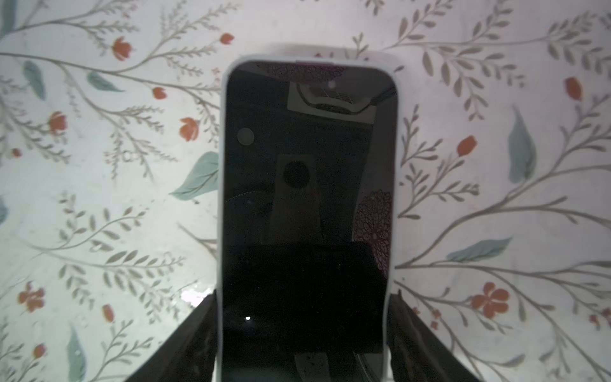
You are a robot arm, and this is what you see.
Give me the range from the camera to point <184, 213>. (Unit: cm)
11.6 centimeters
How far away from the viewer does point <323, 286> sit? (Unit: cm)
9.8 centimeters
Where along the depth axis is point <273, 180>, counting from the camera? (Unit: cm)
9.9 centimeters
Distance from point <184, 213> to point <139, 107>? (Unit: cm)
5.9 centimeters
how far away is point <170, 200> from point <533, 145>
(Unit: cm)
18.4 centimeters
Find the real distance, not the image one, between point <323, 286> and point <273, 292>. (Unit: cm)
2.3 centimeters
